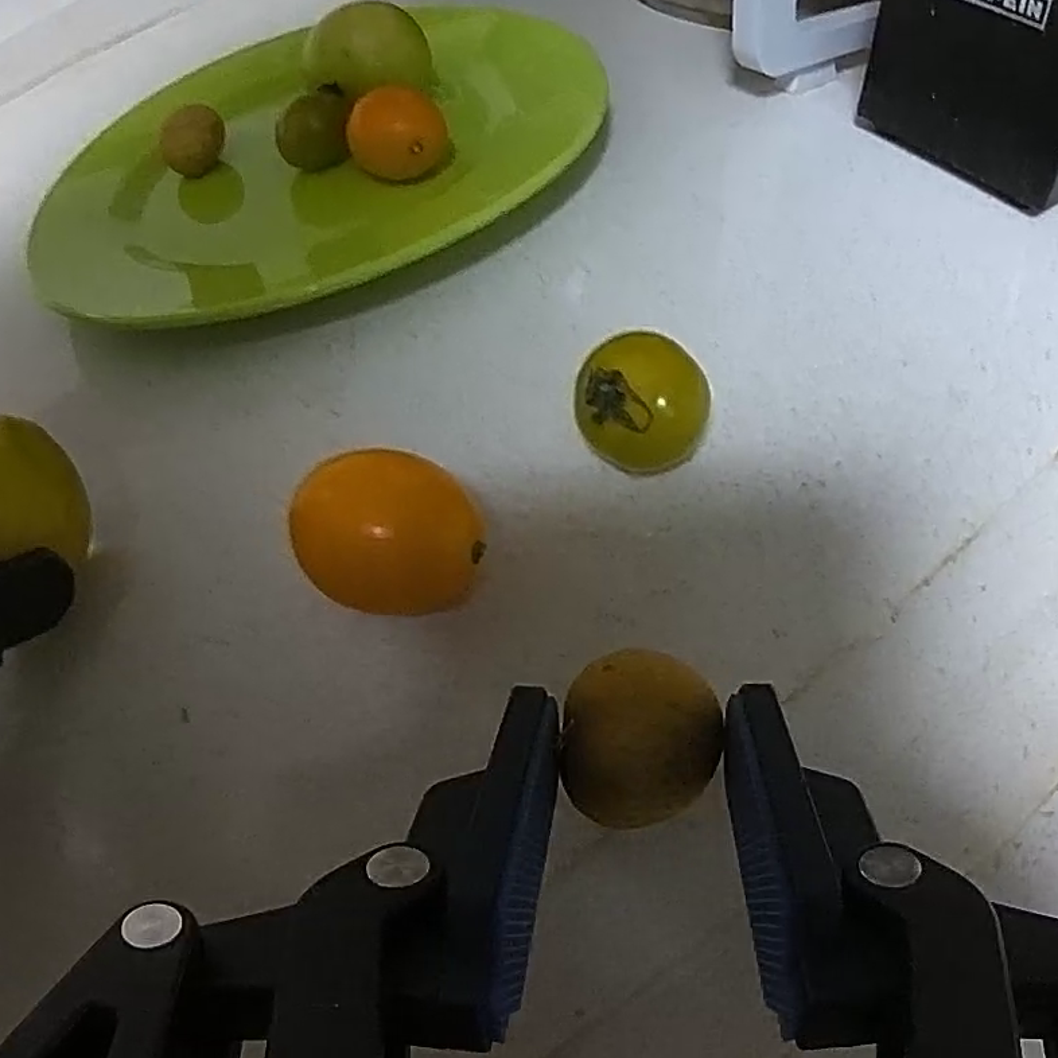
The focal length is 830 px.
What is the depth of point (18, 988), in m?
0.108
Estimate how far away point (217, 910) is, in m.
0.124
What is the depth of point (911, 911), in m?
0.066
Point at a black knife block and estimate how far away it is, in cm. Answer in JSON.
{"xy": [1029, 61], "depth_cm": 21.7}
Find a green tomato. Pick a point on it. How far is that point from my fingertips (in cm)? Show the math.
Where the fingertips would meet: at (648, 713), depth ≈ 12.9 cm
Green tomato: at (640, 389), depth ≈ 16.7 cm
Forward = object depth - fingertip depth = 16.7 - 12.9 = 3.8 cm
Right of the fingertips ≈ -0.1 cm
Down from the fingertips ≈ -5.6 cm
Total distance = √(forward² + right² + down²) = √(3.8² + (-0.1)² + (-5.6)²) = 6.8 cm
